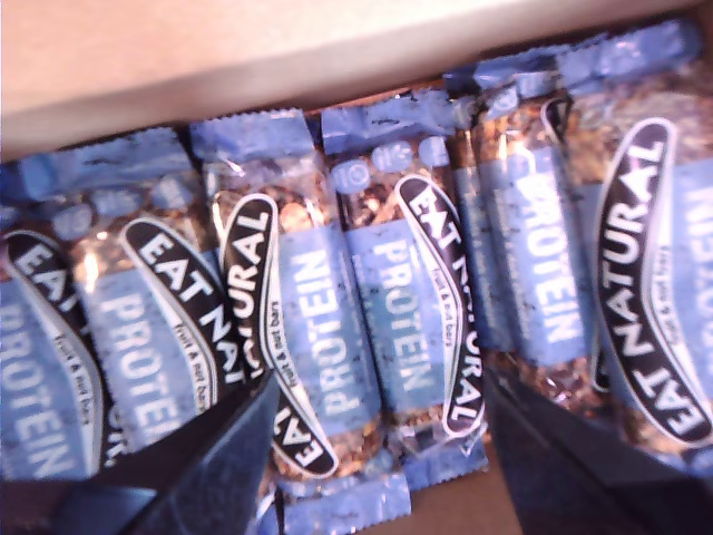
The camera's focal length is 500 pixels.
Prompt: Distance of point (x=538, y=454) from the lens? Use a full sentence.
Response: Along the camera's viewing axis, point (x=538, y=454) is 0.098 m out.

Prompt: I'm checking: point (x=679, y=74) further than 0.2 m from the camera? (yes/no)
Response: no

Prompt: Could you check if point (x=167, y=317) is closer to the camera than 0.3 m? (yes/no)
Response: yes

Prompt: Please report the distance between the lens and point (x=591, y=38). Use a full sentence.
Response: The depth of point (x=591, y=38) is 0.135 m.

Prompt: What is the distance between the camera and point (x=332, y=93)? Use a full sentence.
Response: Point (x=332, y=93) is at a depth of 0.148 m.

